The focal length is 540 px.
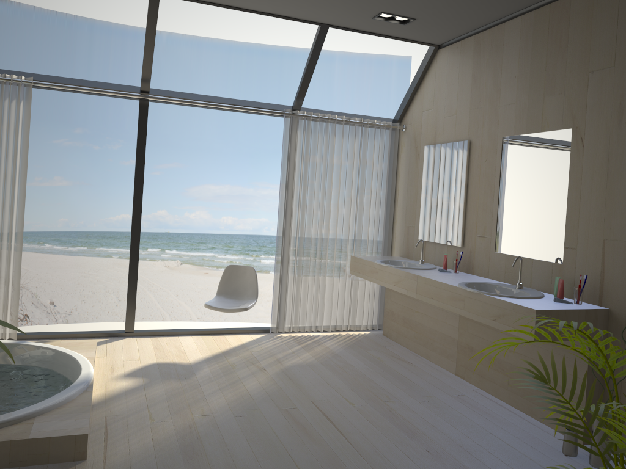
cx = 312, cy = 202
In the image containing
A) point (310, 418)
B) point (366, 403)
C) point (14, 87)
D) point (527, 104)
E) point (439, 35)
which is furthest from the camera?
point (439, 35)

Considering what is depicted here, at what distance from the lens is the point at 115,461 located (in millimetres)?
2538

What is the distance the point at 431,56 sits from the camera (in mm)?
4963

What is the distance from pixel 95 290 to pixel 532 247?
12.8 meters

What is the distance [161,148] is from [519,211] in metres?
12.2

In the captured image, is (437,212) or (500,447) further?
(437,212)

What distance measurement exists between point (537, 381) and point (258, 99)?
45.8 feet

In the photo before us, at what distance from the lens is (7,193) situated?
423 centimetres

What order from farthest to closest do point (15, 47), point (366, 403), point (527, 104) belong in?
1. point (15, 47)
2. point (527, 104)
3. point (366, 403)

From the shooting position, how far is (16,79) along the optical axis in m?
4.21

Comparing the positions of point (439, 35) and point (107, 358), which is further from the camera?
point (439, 35)

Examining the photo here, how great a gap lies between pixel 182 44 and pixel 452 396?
13150 millimetres

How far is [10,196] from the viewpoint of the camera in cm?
426

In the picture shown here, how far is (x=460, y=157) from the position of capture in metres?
4.47

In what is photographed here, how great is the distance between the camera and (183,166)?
48.6ft

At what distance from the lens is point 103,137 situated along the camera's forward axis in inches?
554

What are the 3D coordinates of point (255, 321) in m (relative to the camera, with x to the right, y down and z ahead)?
(-1.63, 3.37, 15.27)

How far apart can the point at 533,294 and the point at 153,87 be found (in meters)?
13.0

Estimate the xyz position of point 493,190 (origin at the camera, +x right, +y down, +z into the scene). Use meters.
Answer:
(1.37, -0.09, 4.11)

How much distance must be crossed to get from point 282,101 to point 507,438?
13.0 meters

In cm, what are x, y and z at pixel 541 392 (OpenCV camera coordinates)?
(142, 119, 336)

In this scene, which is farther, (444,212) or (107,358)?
(444,212)

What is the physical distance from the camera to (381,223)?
212 inches
